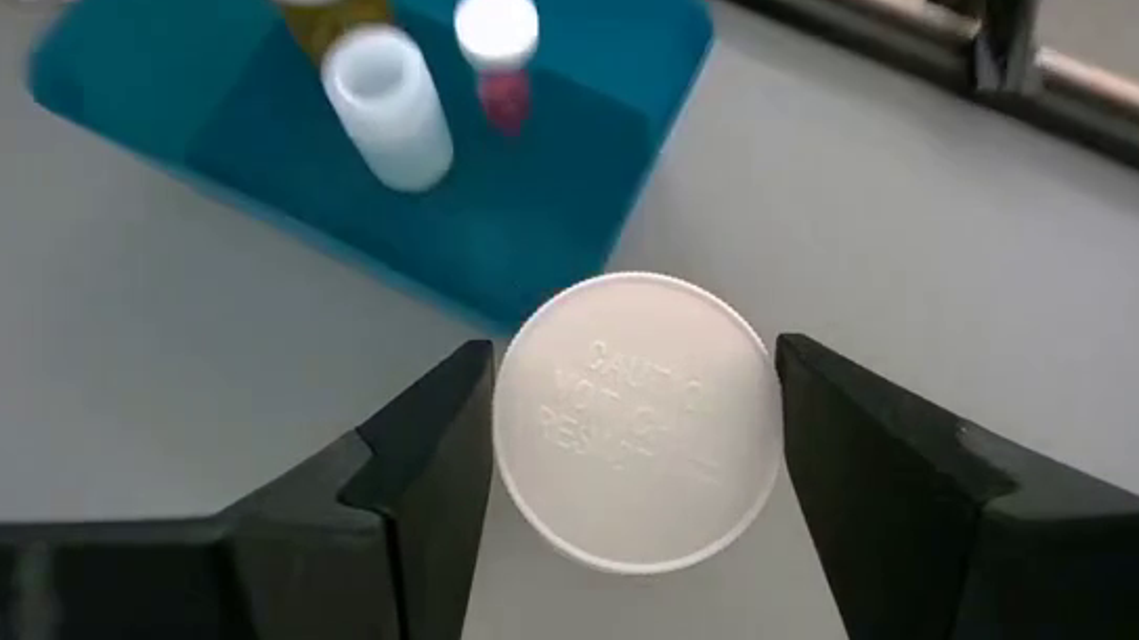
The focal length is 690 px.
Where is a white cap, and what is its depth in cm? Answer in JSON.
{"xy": [636, 389], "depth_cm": 10.5}
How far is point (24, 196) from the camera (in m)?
0.262
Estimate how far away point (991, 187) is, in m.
0.269
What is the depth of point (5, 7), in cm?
28.8
